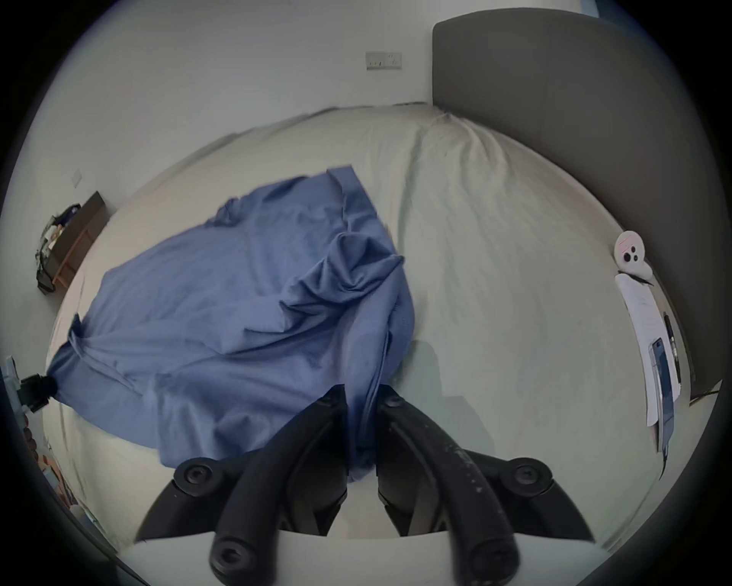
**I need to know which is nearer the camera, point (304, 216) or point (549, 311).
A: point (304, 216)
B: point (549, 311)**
B

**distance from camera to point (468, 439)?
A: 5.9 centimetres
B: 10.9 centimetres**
B

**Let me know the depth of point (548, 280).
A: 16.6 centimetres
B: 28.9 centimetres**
A

